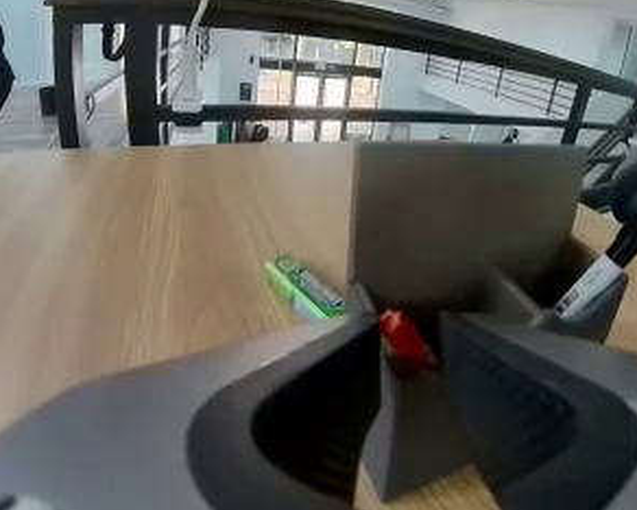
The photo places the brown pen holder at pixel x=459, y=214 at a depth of 5.7 in.
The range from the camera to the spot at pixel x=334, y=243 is 13.5 in.
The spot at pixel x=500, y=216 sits 5.9 in from the camera.
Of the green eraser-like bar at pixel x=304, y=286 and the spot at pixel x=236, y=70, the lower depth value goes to the green eraser-like bar at pixel x=304, y=286.
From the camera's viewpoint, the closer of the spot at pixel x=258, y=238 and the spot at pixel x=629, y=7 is the spot at pixel x=258, y=238.
